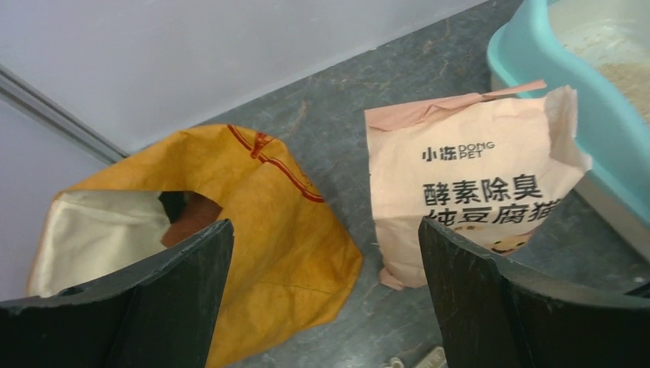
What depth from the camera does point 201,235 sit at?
119 mm

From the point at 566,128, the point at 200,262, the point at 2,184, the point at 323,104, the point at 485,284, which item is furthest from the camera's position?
the point at 323,104

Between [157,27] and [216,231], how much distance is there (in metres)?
0.516

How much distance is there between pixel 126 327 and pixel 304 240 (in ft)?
1.163

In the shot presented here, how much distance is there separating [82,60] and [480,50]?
682 mm

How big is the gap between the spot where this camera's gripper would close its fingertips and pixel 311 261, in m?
0.304

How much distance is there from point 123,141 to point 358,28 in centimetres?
52.2

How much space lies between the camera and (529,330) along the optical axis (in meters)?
0.069

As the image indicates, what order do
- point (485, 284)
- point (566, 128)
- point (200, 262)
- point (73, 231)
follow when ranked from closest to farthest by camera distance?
point (485, 284), point (200, 262), point (566, 128), point (73, 231)

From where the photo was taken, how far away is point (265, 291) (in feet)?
1.276

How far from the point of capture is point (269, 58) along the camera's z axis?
0.628m

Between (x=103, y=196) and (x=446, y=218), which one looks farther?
(x=103, y=196)

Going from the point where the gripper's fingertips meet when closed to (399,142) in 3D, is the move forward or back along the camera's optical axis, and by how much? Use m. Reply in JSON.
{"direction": "forward", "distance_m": 0.166}

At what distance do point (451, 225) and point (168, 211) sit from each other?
32.3 centimetres

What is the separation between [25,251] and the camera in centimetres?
42.4

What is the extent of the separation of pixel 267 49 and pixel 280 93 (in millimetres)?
90

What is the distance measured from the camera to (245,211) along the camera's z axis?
31.0 cm

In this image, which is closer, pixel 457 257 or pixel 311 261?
pixel 457 257

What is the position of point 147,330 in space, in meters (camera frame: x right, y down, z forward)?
(-0.044, 0.035, 0.078)

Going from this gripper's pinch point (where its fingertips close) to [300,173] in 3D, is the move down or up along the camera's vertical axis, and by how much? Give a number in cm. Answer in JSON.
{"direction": "up", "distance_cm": 3.1}

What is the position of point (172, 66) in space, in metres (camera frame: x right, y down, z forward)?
(-0.274, -0.206, 0.571)

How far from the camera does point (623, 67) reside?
547 millimetres

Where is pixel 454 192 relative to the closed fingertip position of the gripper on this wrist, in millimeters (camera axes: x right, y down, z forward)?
(118, -11, 158)

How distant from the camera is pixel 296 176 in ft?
1.208

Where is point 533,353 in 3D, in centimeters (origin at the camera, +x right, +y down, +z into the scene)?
(4.2, 3.5, 6.7)

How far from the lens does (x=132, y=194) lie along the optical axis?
35.6 centimetres

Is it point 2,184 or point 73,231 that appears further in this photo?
point 2,184
